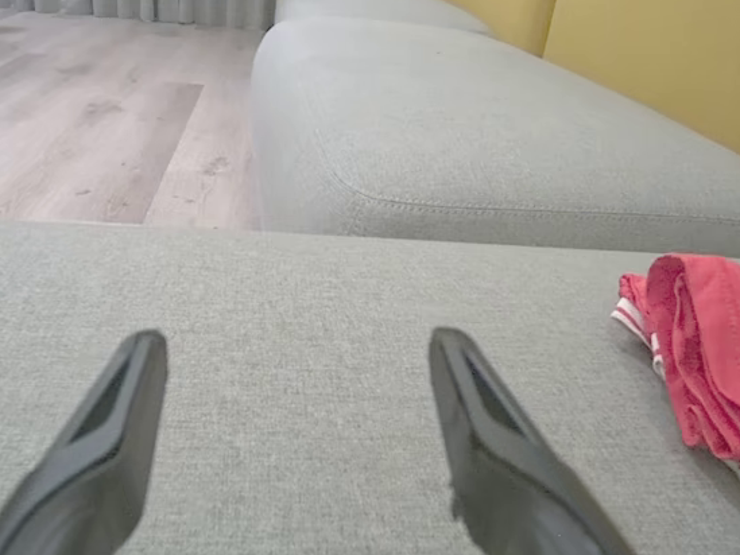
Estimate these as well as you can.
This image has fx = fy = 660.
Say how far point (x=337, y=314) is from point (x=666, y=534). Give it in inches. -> 6.2
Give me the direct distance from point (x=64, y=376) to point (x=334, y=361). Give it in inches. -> 4.3
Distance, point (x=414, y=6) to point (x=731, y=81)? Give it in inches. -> 47.9
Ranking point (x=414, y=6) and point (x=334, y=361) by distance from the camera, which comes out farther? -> point (x=414, y=6)
